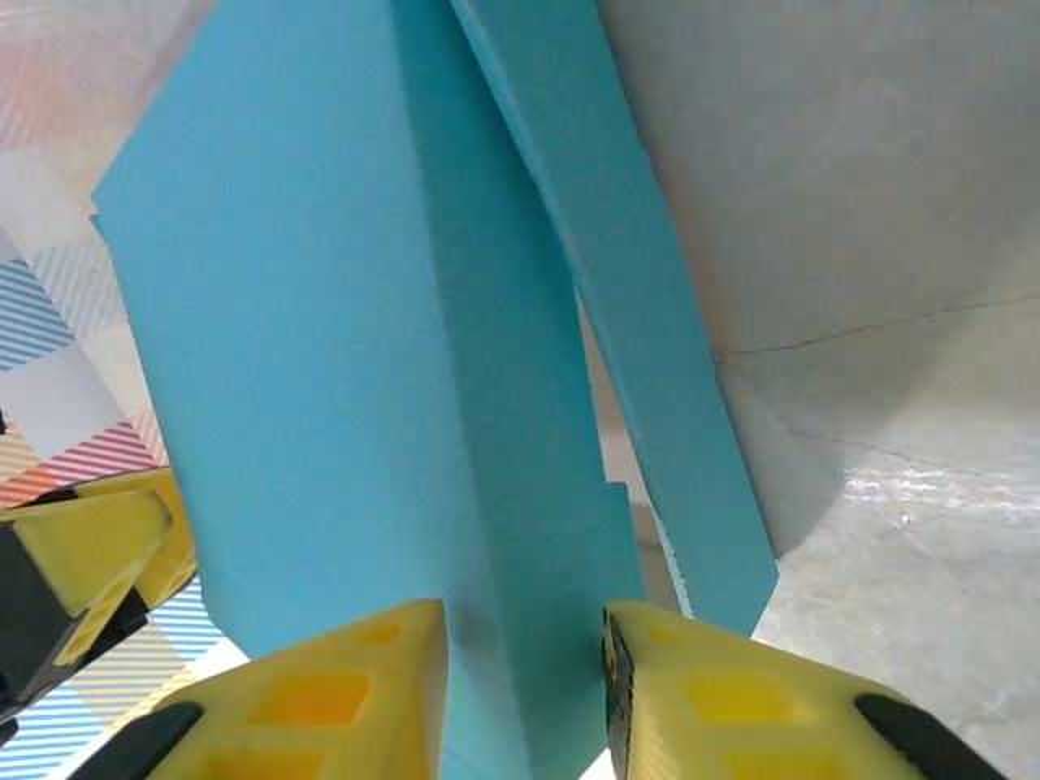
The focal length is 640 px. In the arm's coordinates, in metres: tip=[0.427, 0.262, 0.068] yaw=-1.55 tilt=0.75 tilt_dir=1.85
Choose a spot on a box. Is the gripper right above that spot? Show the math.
Box: at (325, 325)
Spot straight below the gripper: (566, 588)
Gap right in the picture ≈ -0.062 m
Gap up in the picture ≈ 0.022 m
Picture right, in the arm's axes = (cos(yaw), sin(yaw)) = (cos(-1.55), sin(-1.55)) = (0.021, -1.000)
Picture up, in the arm's axes = (-sin(yaw), cos(yaw)) = (1.000, 0.021)
Move = gap right * picture right + gap up * picture up = -0.062 * (0.021, -1.000) + 0.022 * (1.000, 0.021) = (0.021, 0.062) m
Goal = tip + move = (0.427, 0.262) + (0.021, 0.062) = (0.448, 0.324) m
Distance to move = sqrt(0.021^2 + 0.062^2) = 0.065 m
Lined up (within 0.02 m)? 0.065 >= 0.02, so no
